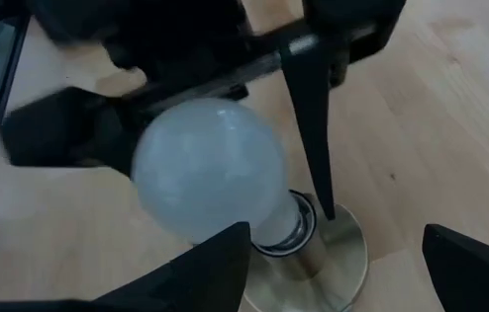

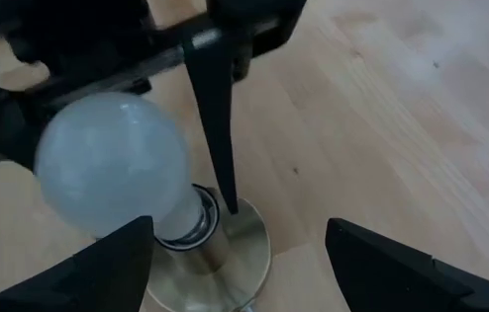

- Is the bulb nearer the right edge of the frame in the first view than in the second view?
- Yes.
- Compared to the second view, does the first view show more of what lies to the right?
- No.
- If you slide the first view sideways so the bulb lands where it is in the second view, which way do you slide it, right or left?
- Left.
